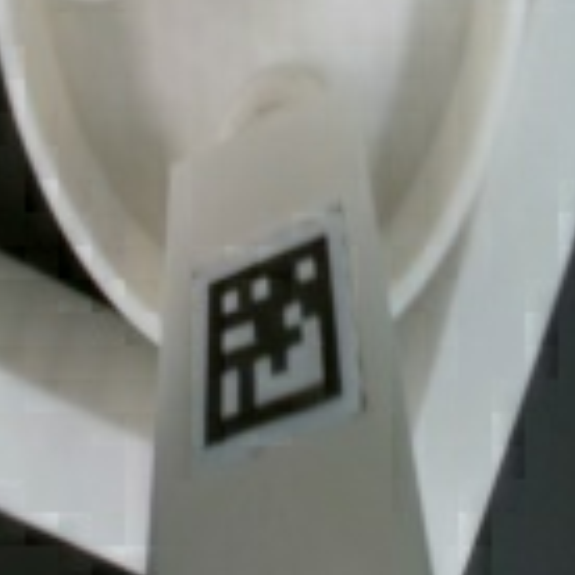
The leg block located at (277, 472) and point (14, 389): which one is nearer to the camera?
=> The leg block located at (277, 472).
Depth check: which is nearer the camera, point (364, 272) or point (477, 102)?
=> Point (364, 272).
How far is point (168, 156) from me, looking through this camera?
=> 0.15 m.
